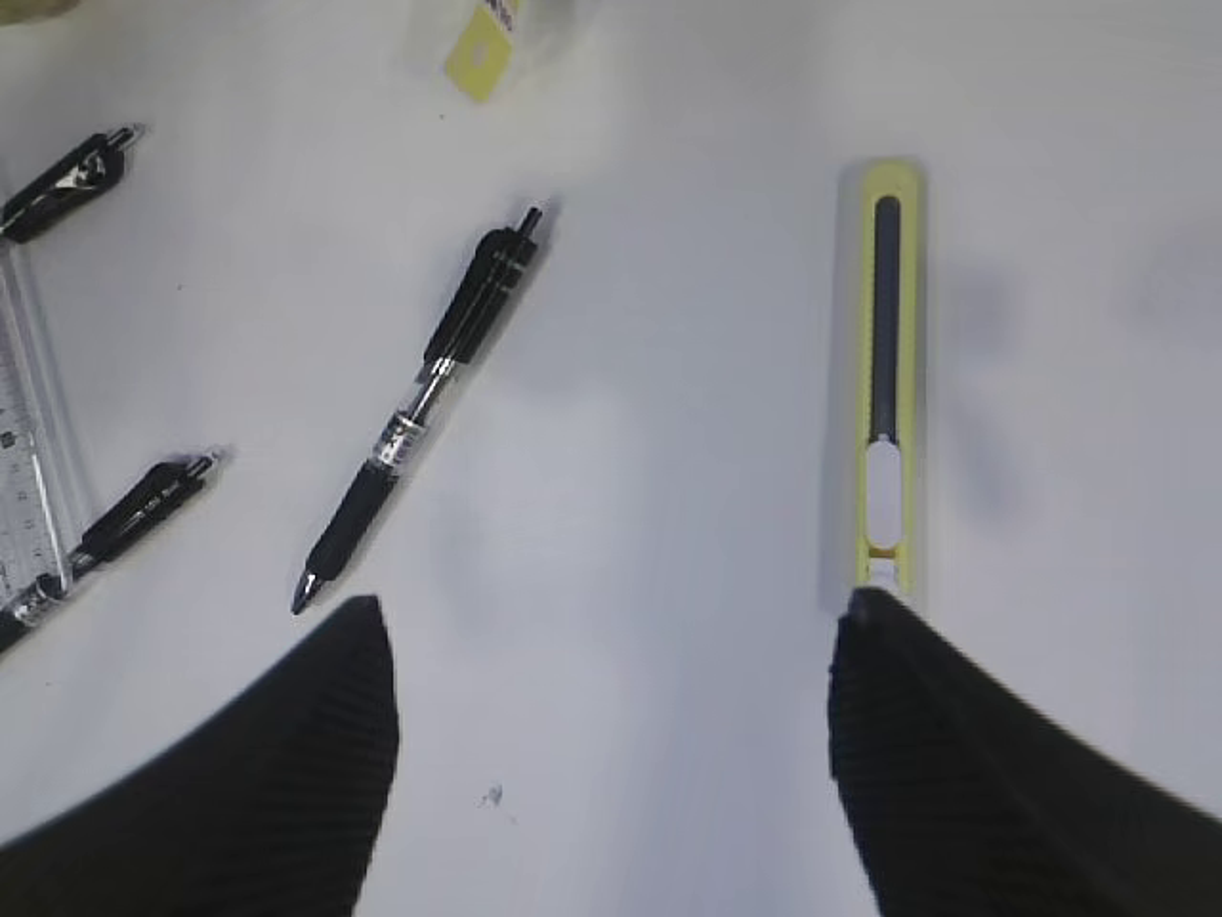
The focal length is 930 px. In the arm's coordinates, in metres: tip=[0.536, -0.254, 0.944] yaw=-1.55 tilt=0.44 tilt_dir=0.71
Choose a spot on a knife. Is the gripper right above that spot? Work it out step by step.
Knife: at (881, 430)
Where the gripper would land: (746, 462)
Error right in the picture ≈ 0.037 m
Error up in the picture ≈ 0.010 m
Picture right, in the arm's axes = (cos(yaw), sin(yaw)) = (cos(-1.55), sin(-1.55)) = (0.021, -1.000)
Picture up, in the arm's axes = (-sin(yaw), cos(yaw)) = (1.000, 0.021)
Move = error right × picture right + error up × picture up = 0.037 × (0.021, -1.000) + 0.010 × (1.000, 0.021) = (0.011, -0.037) m
Goal = tip + move = (0.536, -0.254) + (0.011, -0.037) = (0.547, -0.291) m
Length of the move = √(0.011² + (-0.037)²) = 0.039 m
Lined up (within 0.02 m)? 0.039 ≥ 0.02, so no
